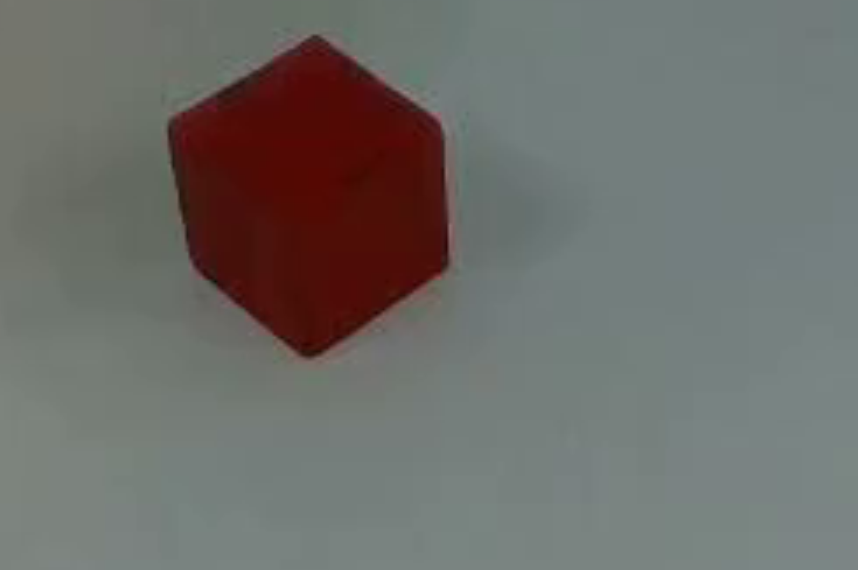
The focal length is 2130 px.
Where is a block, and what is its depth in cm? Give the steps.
Position in the image: (309, 194)
Edge pixels: (243, 77), (388, 308)
Apparent size = √((388 - 243)² + (308 - 77)²) = 273 px
True size ≈ 6.8 cm
Distance = focal length × true size / apparent size = 2130 × 6.8 / 273 = 53.1 cm
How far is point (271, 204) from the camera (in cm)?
50.6
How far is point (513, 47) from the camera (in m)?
0.618
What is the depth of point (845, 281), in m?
0.549
